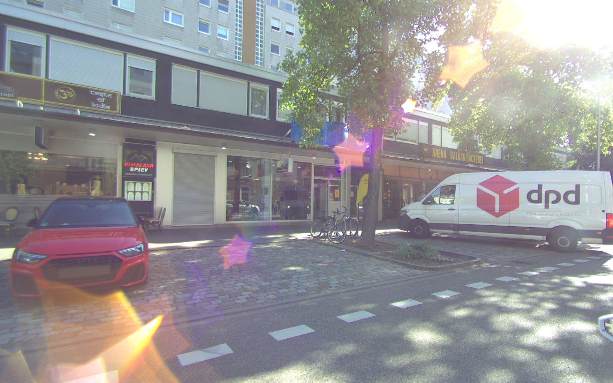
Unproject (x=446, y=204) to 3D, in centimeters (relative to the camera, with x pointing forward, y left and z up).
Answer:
(1187, -519, -38)

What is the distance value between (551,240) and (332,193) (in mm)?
9984

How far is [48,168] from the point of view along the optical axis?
15.9m

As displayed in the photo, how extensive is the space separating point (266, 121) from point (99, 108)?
23.0ft

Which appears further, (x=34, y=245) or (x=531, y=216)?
(x=531, y=216)

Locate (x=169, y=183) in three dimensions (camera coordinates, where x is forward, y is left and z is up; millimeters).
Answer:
(12670, 5629, 395)

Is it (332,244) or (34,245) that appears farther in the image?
(332,244)

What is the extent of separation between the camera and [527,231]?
10.5 m

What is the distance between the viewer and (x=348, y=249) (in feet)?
28.9

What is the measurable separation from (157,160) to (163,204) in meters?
1.68

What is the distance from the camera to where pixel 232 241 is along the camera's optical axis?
31.1ft

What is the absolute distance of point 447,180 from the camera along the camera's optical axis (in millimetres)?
11929

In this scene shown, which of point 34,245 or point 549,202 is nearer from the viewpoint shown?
point 34,245

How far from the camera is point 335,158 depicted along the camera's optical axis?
1732cm

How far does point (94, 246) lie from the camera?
15.0 feet

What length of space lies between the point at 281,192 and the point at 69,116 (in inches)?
613

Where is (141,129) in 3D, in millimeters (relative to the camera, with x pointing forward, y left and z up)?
(10752, 5707, 2131)

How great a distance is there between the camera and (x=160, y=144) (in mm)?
12505

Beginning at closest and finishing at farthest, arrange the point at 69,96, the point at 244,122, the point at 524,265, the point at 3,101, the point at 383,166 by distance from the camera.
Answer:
1. the point at 524,265
2. the point at 69,96
3. the point at 3,101
4. the point at 244,122
5. the point at 383,166

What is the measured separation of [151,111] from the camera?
1232cm

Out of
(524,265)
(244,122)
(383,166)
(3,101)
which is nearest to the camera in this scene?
(524,265)

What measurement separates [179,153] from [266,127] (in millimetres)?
4194

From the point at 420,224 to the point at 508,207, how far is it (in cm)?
300
